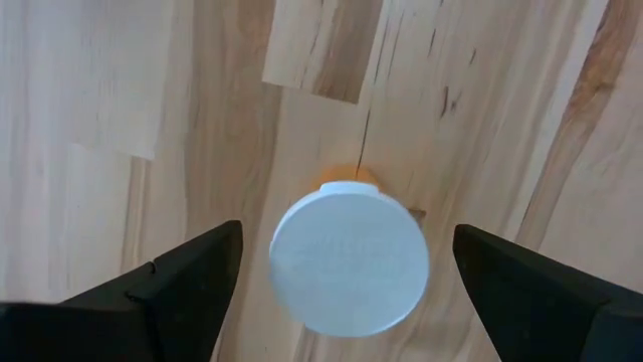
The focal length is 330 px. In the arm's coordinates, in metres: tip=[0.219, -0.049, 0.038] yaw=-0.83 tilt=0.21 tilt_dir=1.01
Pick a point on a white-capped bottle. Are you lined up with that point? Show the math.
White-capped bottle: at (350, 263)
Going straight down, the gripper lands at: (353, 240)
Error right in the picture ~ -0.002 m
Error up in the picture ~ -0.001 m
Picture right, in the arm's axes = (cos(yaw), sin(yaw)) = (cos(-0.83), sin(-0.83)) = (0.675, -0.738)
Picture up, in the arm's axes = (-sin(yaw), cos(yaw)) = (0.738, 0.675)
Move = error right * picture right + error up * picture up = -0.002 * (0.675, -0.738) + (-0.001) * (0.738, 0.675) = (-0.002, 0.001) m
New position = tip + move = (0.219, -0.049) + (-0.002, 0.001) = (0.217, -0.048) m
Distance to move = sqrt((-0.002)**2 + 0.001**2) = 0.002 m
Lined up (within 0.02 m)? 0.002 < 0.02, so yes
